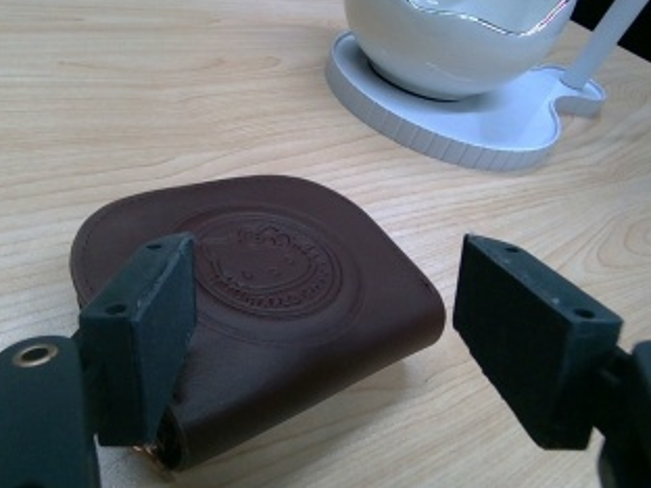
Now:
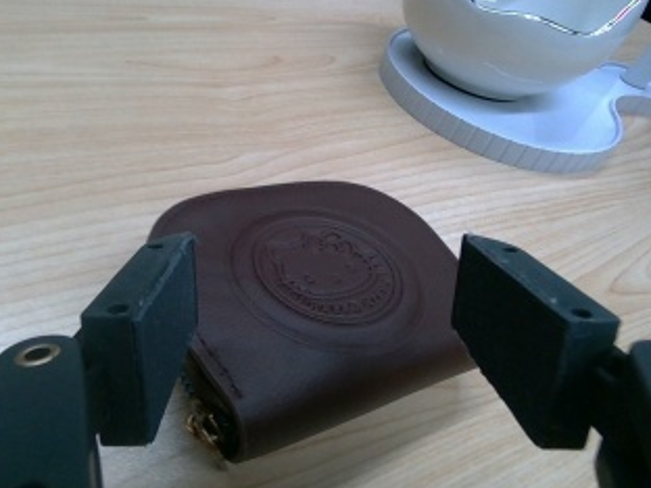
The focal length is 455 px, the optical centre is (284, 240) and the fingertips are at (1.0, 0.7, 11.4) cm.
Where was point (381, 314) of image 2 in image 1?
[321, 304]
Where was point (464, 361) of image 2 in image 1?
[408, 345]
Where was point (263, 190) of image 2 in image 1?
[199, 188]
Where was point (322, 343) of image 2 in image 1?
[261, 337]
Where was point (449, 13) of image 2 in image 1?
[388, 14]
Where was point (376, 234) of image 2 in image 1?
[316, 227]
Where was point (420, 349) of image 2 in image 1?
[362, 336]
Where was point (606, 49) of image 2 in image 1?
[539, 48]
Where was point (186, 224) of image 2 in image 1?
[115, 226]
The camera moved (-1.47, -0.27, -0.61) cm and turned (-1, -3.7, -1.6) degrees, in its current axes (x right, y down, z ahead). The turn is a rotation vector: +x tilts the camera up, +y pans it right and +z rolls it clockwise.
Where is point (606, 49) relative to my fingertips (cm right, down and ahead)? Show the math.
Same point in image 1: (539, 48)
Lens distortion: small
With the camera's turn undone = (539, 48) rotated by (1, 3.7, 1.6) degrees = (587, 39)
Shift in x = 587 - 606 = -19 px
Pixels from centre = 587 - 284 = 303 px
Depth = (focal length * move right - pixels from centre * move ahead) / shift = (455 * (-1.47) - 303 * (-0.61)) / (-19) = (-668.85 - (-184.83)) / (-19) = -484.02 / (-19) = 25.5 cm
Right of the camera ≈ 18.3 cm
Down from the camera ≈ -10.9 cm
From the fingertips = (right, down, depth) - fingertips = (18.3, -10.9, 25.5) - (1.0, 0.7, 11.4) = (17.3, -11.6, 14.1) cm
Between the fingers? no
